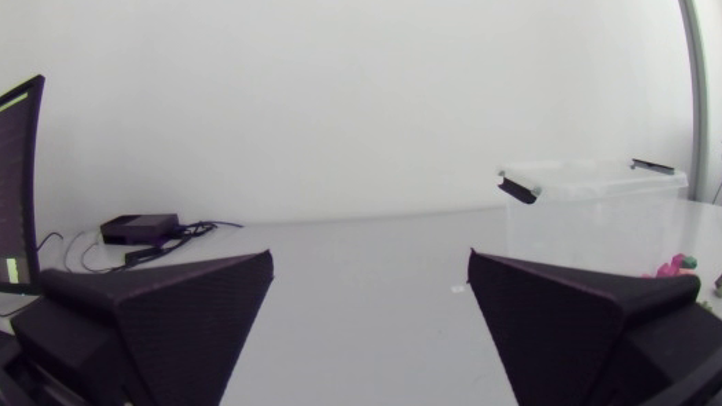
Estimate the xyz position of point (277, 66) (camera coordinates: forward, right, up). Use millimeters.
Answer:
(708, -213, 338)

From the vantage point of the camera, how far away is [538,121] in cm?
74.7

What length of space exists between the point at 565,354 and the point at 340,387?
284 mm

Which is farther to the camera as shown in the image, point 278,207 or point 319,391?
point 278,207

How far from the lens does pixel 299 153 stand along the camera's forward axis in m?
0.769

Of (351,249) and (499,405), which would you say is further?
(351,249)

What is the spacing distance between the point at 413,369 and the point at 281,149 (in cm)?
61.9

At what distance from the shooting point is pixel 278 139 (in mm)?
759

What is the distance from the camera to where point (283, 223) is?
0.819 meters

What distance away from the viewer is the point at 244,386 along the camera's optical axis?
0.278 meters

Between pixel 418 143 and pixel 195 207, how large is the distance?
64.1 centimetres

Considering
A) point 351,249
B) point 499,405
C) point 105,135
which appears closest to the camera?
point 499,405

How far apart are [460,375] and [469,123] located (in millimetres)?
634

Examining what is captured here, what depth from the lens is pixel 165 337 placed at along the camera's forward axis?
0.052 metres

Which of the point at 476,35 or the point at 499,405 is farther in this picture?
the point at 476,35

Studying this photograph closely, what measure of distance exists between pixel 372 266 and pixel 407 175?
314mm

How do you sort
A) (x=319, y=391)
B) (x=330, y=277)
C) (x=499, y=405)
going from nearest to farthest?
(x=499, y=405) → (x=319, y=391) → (x=330, y=277)

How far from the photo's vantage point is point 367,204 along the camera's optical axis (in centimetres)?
80.5

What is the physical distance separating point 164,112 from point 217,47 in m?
0.241

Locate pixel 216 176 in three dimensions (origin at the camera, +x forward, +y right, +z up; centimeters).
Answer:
(78.3, -39.3, 6.6)

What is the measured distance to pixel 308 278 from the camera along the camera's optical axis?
1.709 feet

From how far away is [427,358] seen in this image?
0.311 meters

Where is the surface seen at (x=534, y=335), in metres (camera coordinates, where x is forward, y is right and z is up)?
(0.064, 0.042, -0.033)
